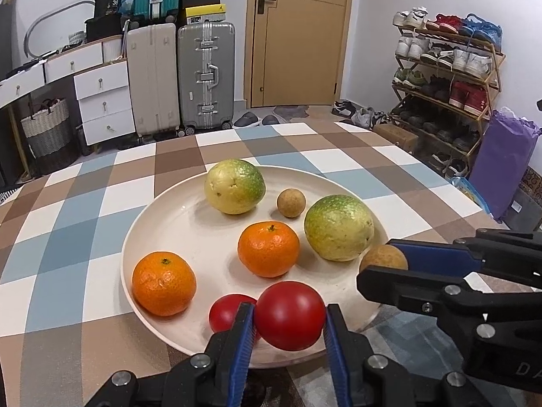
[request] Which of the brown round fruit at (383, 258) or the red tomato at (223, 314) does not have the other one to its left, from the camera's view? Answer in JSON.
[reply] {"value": "the red tomato"}
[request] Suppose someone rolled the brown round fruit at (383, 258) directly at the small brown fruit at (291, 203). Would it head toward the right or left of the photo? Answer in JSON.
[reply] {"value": "left"}
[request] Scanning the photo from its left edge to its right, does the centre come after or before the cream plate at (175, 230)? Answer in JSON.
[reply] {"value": "after"}
